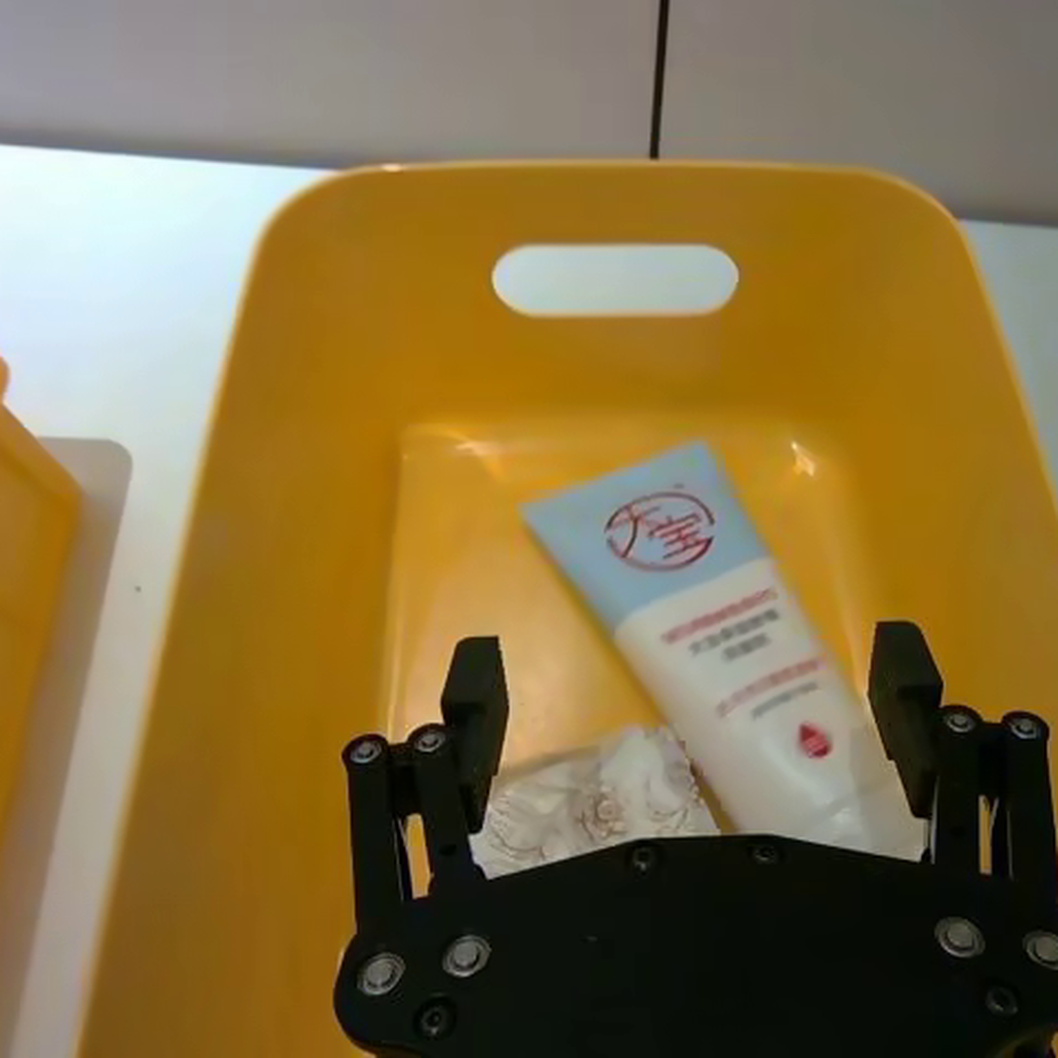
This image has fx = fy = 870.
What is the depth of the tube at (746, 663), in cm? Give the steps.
Actual size ≈ 5.7 cm
Edge pixels: (664, 713), (808, 627)
Size in the image = √((808 - 664)² + (713 - 627)²) = 168 px
Depth = focal length · actual size / size in the image = 870 · 5.7 / 168 = 29.5 cm
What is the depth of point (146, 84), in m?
0.390
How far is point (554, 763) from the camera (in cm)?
28.1
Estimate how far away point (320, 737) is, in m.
0.261
